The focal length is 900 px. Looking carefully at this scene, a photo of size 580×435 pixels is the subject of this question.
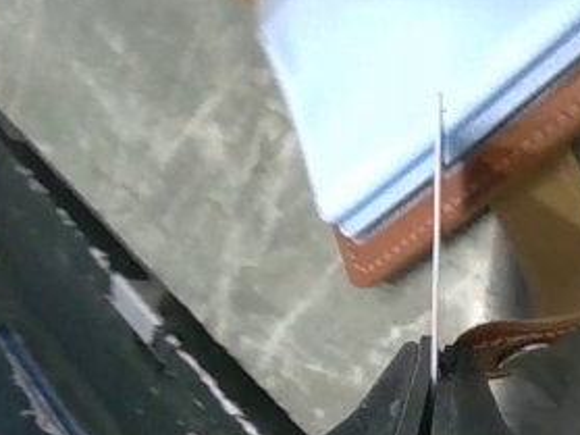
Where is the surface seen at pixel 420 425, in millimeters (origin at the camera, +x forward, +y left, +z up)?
(102, -15, -24)

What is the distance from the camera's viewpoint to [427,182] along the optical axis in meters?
0.180

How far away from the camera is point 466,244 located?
182mm

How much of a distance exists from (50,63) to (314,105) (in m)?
0.166

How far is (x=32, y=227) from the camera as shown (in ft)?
1.160

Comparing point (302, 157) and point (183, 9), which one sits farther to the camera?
point (183, 9)

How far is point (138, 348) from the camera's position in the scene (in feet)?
0.961

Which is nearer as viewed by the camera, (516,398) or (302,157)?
(516,398)

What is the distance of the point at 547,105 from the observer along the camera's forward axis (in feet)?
0.511

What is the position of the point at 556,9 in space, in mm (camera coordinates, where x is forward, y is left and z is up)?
(152, -46, 36)

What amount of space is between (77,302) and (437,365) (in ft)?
0.710

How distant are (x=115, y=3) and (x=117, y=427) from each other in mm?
135

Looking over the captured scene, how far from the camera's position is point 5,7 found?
0.373 meters

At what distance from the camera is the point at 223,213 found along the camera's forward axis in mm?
257

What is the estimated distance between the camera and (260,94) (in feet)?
0.796

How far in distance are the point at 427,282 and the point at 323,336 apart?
39 mm

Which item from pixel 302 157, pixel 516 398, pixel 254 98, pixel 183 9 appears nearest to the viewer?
pixel 516 398

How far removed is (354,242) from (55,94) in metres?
0.176

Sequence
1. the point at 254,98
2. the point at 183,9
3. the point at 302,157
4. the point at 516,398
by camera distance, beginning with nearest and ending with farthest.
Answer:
the point at 516,398 → the point at 302,157 → the point at 254,98 → the point at 183,9

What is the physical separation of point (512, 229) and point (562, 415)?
37mm

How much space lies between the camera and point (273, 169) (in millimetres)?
238

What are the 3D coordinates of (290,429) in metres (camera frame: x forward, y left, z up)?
(0.234, -0.001, -0.054)
